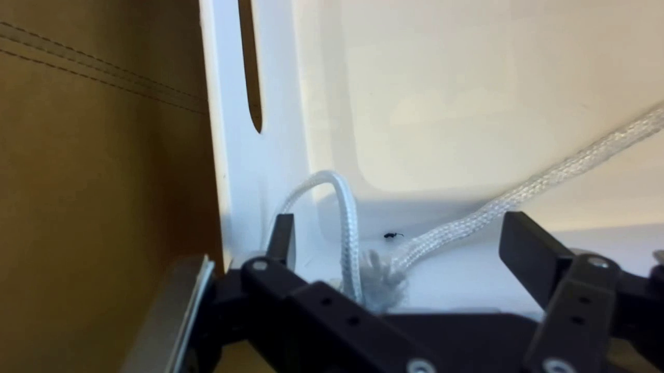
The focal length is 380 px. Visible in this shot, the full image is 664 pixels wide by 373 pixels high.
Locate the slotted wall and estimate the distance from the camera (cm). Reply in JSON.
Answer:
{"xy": [279, 88], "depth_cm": 27.0}

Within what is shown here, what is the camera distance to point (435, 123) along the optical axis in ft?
0.990

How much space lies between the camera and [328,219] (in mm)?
313

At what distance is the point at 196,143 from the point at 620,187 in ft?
1.020

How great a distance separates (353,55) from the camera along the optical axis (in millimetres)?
310

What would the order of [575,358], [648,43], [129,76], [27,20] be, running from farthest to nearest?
[648,43] > [129,76] > [27,20] > [575,358]

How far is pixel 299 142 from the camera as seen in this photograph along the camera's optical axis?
11.76 inches

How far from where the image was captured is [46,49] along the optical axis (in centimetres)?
16.4

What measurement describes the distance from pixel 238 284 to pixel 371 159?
0.211 metres

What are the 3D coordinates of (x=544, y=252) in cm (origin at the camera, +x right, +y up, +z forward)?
(7.2, -2.2, 12.9)

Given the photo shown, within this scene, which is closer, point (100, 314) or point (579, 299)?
point (579, 299)

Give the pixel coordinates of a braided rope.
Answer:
(519,195)

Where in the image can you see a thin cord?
[348, 228]

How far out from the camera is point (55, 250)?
152 mm

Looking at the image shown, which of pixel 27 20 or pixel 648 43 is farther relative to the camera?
pixel 648 43

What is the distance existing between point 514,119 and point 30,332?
0.312m

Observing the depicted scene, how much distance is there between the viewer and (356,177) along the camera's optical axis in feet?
1.022

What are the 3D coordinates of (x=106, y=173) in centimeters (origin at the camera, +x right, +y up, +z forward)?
(-10.8, 0.7, 18.3)

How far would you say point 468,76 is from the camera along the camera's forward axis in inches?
11.70

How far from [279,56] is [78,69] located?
13.4 cm
